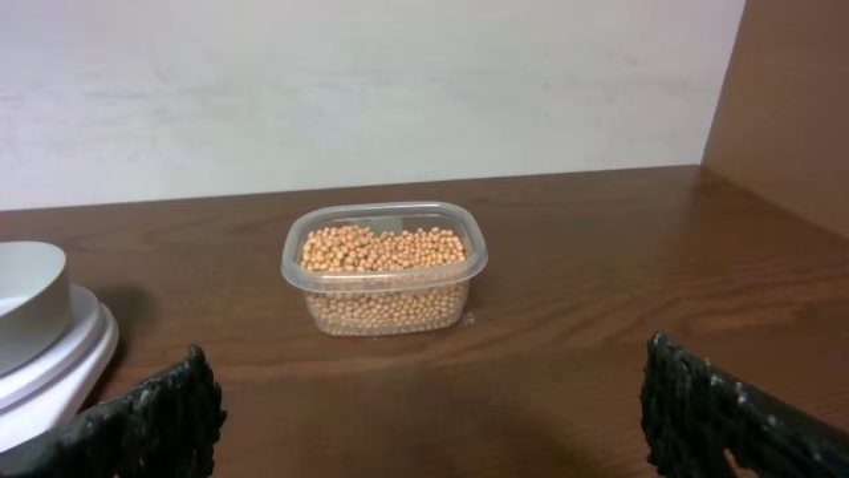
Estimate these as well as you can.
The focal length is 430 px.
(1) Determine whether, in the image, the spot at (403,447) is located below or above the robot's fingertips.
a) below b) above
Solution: a
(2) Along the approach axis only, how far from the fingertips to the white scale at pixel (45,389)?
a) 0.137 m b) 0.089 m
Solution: a
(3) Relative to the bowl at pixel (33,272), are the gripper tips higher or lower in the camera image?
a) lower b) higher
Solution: a
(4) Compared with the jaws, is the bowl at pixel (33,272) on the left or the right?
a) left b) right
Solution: a
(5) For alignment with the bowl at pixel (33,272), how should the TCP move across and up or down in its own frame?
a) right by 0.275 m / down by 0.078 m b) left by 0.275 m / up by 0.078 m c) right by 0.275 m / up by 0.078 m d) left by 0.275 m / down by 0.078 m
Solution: d
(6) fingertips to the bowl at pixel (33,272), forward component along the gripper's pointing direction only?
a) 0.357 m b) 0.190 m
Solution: b
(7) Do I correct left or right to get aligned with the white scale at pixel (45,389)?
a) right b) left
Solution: b
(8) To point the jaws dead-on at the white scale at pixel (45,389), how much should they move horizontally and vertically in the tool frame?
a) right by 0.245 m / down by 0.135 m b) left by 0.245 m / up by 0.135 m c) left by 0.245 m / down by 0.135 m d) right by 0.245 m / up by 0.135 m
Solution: c
